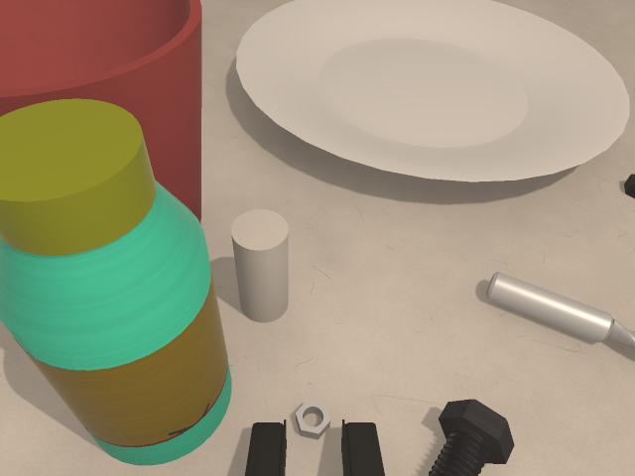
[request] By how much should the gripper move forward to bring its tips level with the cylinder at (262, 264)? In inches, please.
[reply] Looks like 1.0 in.
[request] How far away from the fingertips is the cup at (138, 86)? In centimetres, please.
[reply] I estimate 10.8 cm.
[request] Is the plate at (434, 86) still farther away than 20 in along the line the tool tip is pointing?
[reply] No.
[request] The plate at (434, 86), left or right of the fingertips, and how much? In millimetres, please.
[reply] 75 mm right, roughly.
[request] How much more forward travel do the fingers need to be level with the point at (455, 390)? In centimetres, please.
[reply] About 1.8 cm, forward only.
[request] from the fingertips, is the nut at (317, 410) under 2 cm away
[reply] Yes.
